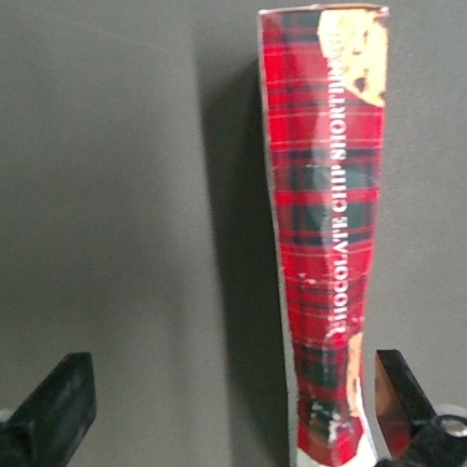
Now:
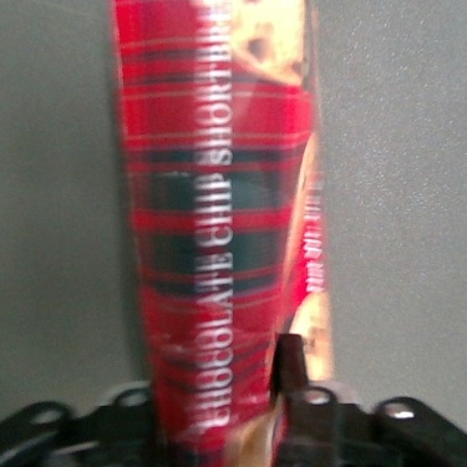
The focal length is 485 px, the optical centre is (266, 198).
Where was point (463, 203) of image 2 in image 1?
[442, 195]
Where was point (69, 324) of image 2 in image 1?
[132, 291]
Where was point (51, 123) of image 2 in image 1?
[122, 131]
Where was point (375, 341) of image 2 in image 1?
[374, 304]
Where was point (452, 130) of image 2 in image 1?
[433, 138]
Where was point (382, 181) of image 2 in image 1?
[380, 177]
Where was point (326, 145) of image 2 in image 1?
hidden
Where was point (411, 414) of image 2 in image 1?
on the gripper
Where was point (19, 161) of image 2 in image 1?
[95, 161]
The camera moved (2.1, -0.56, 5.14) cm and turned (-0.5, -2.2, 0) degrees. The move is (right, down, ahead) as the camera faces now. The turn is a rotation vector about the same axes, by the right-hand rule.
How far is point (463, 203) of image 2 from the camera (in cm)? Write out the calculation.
In image 1: (442, 195)
Lens distortion: small
Without the rotation = (442, 195) rotated by (0.5, 2.2, 0) degrees = (463, 191)
Parallax in y = 191 − 203 = -12 px
Pixels from centre = 191 − 198 = -7 px
Depth = (focal length × move down − pixels from centre × move ahead) ÷ parallax = (485 × (-0.56) − (-7) × 5.14) ÷ (-12) = (-271.6 − (-35.98)) ÷ (-12) = -235.62 ÷ (-12) = 19.6 cm
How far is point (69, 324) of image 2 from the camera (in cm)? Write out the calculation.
In image 1: (132, 291)
Lens distortion: small
Without the rotation = (132, 291) rotated by (0.5, 2.2, 0) degrees = (152, 286)
Parallax in x = 152 − 69 = 83 px
Pixels from centre = 152 − 266 = -114 px
Depth = (focal length × move right − pixels from centre × move ahead) ÷ parallax = (485 × 2.1 − (-114) × 5.14) ÷ 83 = (1018.5 − (-585.96)) ÷ 83 = 1604.46 ÷ 83 = 19.3 cm
